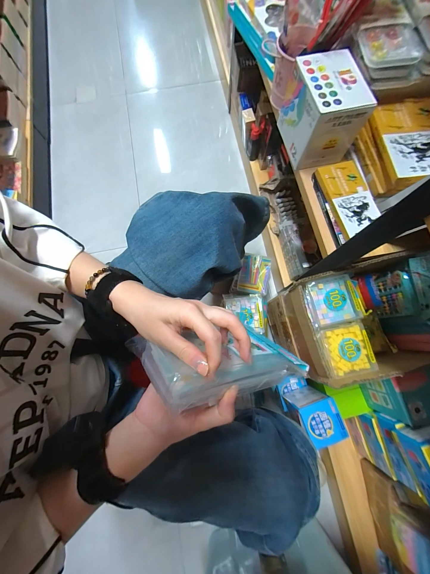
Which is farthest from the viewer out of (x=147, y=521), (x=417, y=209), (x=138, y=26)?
(x=138, y=26)

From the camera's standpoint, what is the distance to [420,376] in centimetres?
43.6

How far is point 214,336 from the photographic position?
0.203m

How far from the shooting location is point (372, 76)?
0.405m

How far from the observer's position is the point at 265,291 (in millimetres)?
632

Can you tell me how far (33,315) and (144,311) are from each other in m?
0.120

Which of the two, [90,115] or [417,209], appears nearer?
[417,209]

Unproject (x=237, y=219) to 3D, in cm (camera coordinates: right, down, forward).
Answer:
(3.7, -11.4, 37.0)

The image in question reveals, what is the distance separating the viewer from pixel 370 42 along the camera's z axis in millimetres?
407

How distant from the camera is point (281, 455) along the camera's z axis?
11.73 inches

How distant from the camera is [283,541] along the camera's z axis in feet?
0.894

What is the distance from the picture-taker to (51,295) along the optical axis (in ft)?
0.811

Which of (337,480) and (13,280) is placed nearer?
(13,280)

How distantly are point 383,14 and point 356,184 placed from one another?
0.290 metres

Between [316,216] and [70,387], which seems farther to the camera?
[316,216]

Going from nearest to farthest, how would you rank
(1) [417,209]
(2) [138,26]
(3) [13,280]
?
(3) [13,280], (1) [417,209], (2) [138,26]

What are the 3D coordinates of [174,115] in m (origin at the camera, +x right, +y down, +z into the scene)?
(-0.188, -0.787, 1.007)

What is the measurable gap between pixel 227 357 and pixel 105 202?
3.099 ft

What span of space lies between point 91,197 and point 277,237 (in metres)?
0.796

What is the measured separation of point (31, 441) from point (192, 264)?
0.928 ft

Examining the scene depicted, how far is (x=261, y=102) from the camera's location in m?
0.774

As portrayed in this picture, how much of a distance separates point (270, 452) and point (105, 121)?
4.153ft

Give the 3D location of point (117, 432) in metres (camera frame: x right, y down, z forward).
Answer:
(-0.108, 0.162, 0.244)
